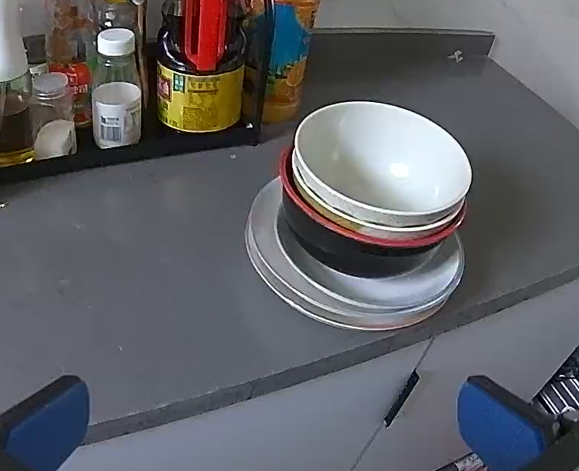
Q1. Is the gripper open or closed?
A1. The gripper is open, with its two blue fingers wide apart.

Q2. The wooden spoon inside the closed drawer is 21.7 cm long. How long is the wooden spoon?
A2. The wooden spoon is 21.7 cm long.

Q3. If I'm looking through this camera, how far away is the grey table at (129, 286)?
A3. 506 millimeters

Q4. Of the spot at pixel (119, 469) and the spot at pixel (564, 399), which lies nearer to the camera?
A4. the spot at pixel (119, 469)

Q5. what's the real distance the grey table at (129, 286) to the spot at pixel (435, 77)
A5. 671 millimeters

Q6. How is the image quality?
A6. Fairly clear, slightly soft

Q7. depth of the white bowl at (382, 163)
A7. 553 millimeters

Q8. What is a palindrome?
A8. A palindrome is a word or phrase that reads the same forwards and backwards.

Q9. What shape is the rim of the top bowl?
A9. Round

